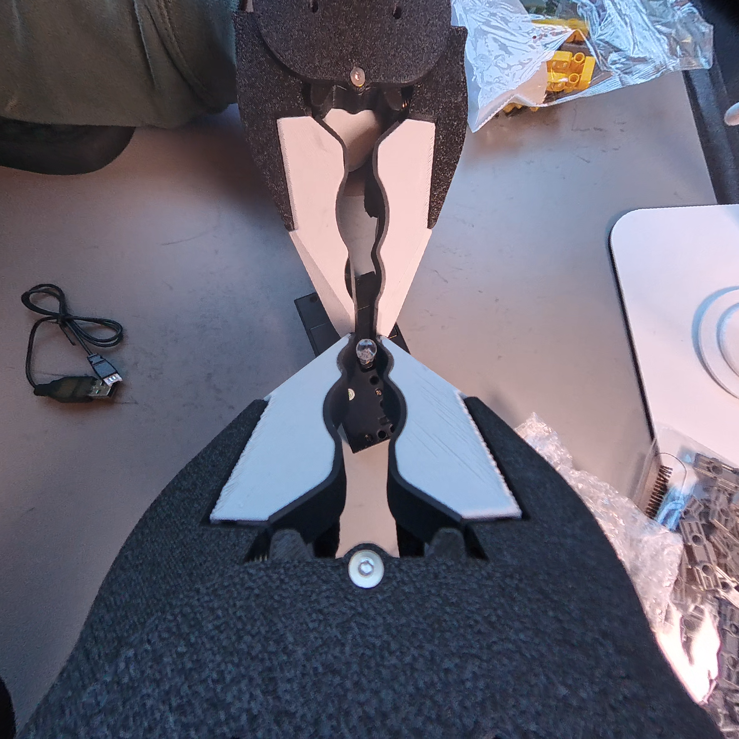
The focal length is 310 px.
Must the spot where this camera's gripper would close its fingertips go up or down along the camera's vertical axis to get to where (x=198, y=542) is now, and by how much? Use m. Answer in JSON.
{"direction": "down", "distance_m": 0.047}

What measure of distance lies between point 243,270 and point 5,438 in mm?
190

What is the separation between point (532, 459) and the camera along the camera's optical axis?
0.08 metres

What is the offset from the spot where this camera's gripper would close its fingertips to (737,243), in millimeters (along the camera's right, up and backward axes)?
(276, 81, -80)

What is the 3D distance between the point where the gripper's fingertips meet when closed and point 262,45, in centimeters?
11.9

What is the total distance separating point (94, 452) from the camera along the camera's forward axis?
204 millimetres

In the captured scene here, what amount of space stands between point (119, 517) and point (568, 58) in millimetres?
454

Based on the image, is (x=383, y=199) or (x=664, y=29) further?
(x=664, y=29)

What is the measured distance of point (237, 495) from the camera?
6.7 cm

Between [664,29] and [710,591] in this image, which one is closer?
[710,591]

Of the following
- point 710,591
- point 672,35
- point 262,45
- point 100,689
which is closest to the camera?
point 100,689

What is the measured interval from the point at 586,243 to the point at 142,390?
34.0cm

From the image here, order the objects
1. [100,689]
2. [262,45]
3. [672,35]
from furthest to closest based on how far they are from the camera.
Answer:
[672,35] → [262,45] → [100,689]

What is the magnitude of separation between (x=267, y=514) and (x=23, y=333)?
276mm

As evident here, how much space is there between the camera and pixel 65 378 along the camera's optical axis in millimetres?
204

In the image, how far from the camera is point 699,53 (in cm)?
23.0

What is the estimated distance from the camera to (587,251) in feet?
0.77

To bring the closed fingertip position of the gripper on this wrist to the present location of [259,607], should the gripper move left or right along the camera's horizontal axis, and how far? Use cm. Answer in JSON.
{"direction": "left", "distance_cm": 1.7}

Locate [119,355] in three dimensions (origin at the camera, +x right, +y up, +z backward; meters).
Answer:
(-0.174, 0.010, -0.216)

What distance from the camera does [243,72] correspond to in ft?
0.38

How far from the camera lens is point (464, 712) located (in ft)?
0.12

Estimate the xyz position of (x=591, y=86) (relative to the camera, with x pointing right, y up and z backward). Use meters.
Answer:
(0.167, 0.213, -0.234)

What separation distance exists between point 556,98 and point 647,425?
254 millimetres

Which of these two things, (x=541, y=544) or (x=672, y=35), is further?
(x=672, y=35)

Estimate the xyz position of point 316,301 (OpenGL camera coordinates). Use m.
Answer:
(-0.035, 0.045, -0.206)

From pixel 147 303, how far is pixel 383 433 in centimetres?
19.3

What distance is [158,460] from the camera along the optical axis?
20.4cm
